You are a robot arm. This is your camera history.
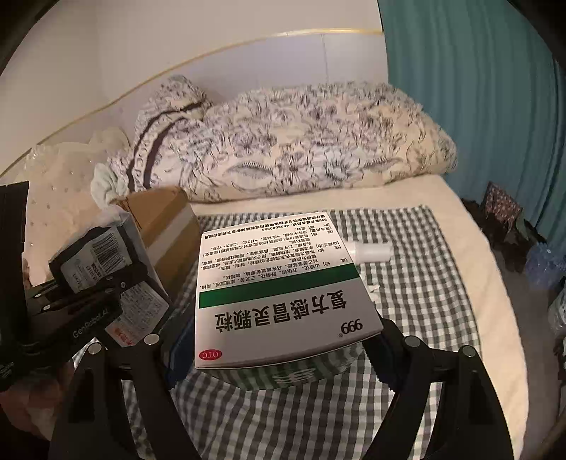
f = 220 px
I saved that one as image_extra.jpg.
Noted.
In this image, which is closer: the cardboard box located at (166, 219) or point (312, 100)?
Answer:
The nearer one is the cardboard box located at (166, 219).
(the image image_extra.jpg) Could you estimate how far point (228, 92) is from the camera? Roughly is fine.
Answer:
Roughly 1063 mm.
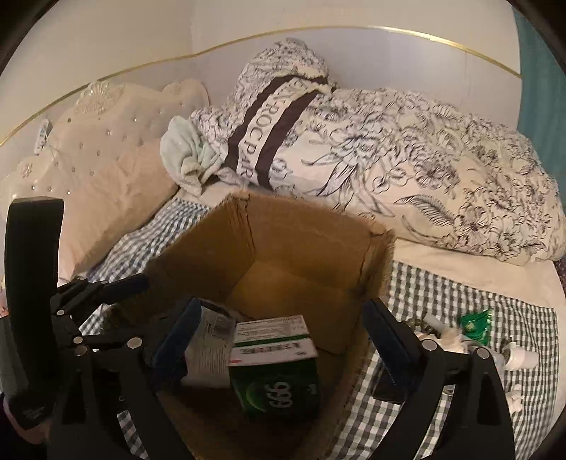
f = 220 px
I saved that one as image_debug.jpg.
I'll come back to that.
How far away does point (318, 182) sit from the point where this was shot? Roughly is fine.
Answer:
Roughly 408 mm from the viewpoint.
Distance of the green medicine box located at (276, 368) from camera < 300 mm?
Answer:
yes
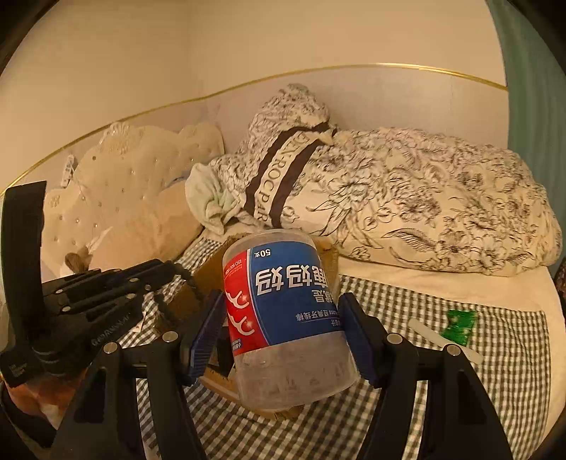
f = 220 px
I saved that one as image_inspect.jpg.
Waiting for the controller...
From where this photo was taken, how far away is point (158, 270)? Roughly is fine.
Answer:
169 mm or so.
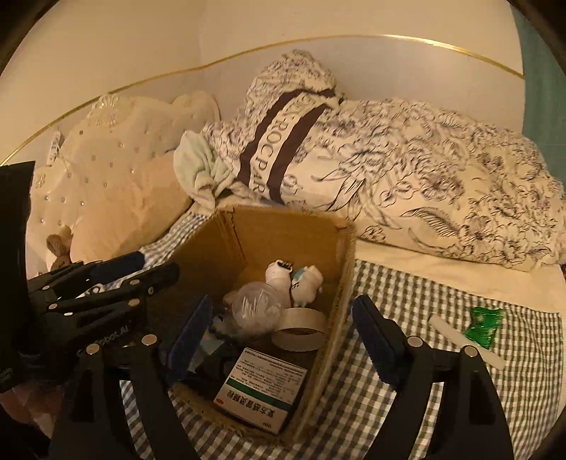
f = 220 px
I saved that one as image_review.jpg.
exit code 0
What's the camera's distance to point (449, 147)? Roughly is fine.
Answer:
Depth: 416 mm.
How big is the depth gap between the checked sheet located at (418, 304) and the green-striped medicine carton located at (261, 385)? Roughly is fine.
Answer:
138 mm, approximately.
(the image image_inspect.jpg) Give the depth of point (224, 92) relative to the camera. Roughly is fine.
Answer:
Maybe 1356 mm.
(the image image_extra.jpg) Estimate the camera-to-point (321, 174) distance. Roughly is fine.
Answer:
Roughly 531 mm from the viewpoint.
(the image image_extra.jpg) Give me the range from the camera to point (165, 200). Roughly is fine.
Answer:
Looks like 423 mm.
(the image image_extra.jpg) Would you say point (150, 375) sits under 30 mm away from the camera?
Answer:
no
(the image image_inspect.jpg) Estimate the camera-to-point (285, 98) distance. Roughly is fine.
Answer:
Approximately 820 mm.
